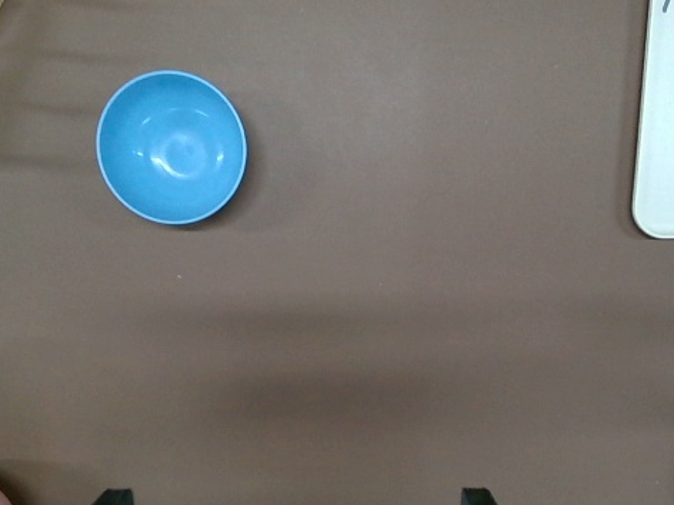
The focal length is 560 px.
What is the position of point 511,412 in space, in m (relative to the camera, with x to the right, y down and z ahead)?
(0.190, 0.174, 0.588)

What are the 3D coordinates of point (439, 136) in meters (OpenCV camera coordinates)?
(0.101, -0.114, 0.557)

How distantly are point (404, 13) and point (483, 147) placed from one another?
0.149 metres

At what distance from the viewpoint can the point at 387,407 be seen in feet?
1.920

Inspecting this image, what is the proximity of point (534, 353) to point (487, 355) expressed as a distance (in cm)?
5.1

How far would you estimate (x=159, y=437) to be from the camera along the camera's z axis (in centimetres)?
58.5

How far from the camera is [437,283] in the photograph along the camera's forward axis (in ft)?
1.877

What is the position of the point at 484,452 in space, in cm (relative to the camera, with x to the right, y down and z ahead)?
(16.2, 22.1, 59.3)

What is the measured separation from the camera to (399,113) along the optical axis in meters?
0.554

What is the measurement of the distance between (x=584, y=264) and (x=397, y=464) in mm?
291

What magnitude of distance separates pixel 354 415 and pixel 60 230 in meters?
0.360

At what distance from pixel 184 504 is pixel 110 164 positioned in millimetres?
372

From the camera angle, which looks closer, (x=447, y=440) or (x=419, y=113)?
(x=419, y=113)

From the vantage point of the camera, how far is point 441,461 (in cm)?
59.3

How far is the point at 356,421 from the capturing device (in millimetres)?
587

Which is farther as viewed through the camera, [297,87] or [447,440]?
[447,440]

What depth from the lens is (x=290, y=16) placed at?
0.542 m

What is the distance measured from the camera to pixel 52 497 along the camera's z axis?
0.591 metres

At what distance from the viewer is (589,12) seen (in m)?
0.547

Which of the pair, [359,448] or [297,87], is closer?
[297,87]

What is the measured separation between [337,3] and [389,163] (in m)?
0.158
